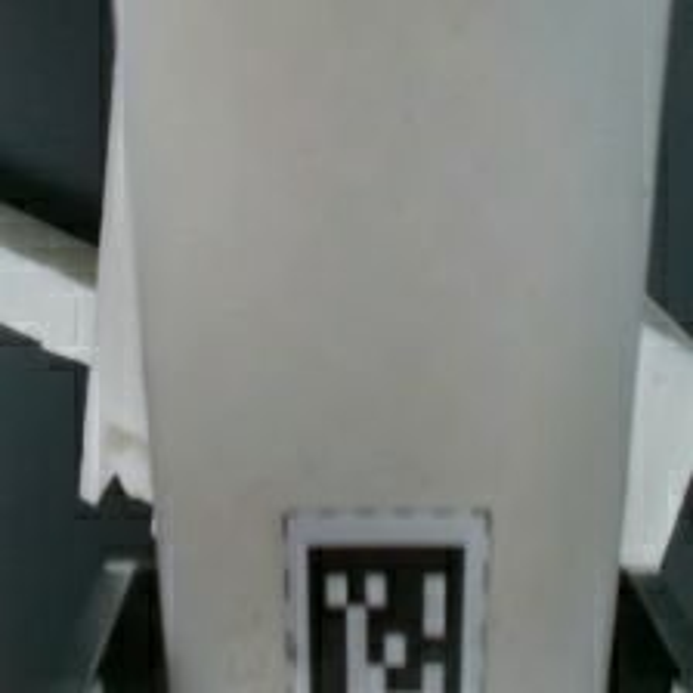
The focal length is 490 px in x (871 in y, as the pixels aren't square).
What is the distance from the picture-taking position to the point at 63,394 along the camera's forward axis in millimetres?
255

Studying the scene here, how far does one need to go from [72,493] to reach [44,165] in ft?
0.323

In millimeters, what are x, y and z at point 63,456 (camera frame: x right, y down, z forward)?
(-153, 35, 261)

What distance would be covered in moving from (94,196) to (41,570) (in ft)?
0.419

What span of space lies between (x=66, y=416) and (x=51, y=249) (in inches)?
2.22

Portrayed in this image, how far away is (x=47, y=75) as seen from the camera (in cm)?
22.8

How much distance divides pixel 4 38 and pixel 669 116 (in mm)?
304

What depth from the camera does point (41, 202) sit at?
238 mm

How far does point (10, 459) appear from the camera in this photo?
263 mm

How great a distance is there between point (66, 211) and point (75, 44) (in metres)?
0.045

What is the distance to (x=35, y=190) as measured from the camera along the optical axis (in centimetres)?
23.8

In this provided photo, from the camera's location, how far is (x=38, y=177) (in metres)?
0.236

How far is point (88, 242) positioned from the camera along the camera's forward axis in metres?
0.241

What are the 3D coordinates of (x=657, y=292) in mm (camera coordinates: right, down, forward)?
(144, -13, 230)

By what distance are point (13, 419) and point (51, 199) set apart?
7.3 cm

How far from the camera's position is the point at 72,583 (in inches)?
10.79

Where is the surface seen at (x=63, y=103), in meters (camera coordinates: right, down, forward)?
(-0.135, -0.063, 0.230)

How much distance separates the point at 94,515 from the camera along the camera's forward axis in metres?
0.267
